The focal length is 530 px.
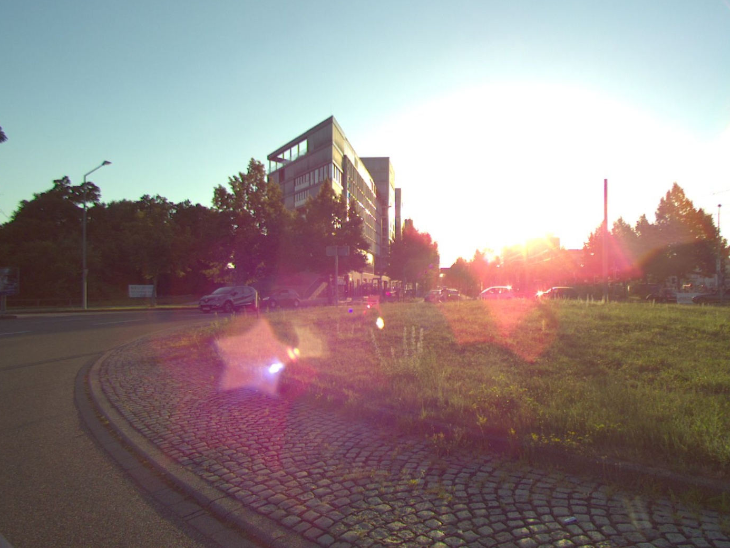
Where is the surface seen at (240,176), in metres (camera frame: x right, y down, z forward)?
(-11.16, -8.54, 48.65)

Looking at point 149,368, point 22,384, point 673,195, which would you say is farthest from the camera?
point 673,195

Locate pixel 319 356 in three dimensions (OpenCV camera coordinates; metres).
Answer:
(-0.75, 1.34, 8.87)

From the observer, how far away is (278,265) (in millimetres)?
49015

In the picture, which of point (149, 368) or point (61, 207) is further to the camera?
point (61, 207)

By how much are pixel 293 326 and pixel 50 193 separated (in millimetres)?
67969

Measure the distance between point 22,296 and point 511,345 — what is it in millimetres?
54551

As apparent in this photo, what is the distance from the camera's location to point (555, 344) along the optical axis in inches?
375

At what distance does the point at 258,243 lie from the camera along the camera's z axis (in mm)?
47723

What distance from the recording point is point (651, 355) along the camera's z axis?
8.06 metres

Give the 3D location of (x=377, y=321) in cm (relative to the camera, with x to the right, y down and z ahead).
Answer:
(38, 136, 1543)

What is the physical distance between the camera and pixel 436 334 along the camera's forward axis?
38.5 feet

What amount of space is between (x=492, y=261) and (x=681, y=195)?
26.6 metres

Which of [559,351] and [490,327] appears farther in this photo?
[490,327]

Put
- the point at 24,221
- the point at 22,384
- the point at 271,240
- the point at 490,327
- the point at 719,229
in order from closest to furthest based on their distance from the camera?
the point at 22,384 < the point at 490,327 < the point at 271,240 < the point at 719,229 < the point at 24,221

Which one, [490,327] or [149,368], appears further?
[490,327]

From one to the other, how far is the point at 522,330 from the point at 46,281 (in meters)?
53.0

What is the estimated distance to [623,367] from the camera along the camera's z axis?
7043 millimetres

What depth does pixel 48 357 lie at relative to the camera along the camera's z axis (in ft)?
38.5

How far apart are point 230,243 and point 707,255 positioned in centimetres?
5519

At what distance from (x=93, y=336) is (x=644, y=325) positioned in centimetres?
1541

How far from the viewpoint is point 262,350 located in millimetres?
9803

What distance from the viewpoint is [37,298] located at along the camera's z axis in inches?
2015
